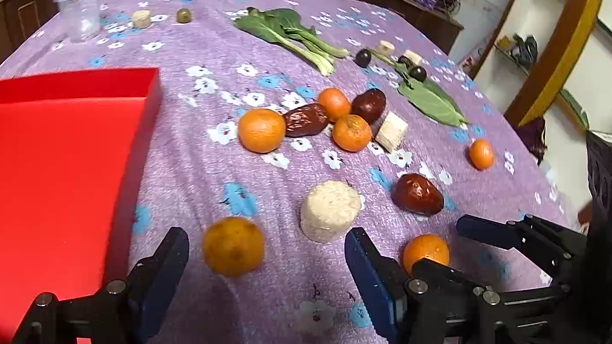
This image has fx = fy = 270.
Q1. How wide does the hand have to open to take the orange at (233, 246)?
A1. 1.3 in

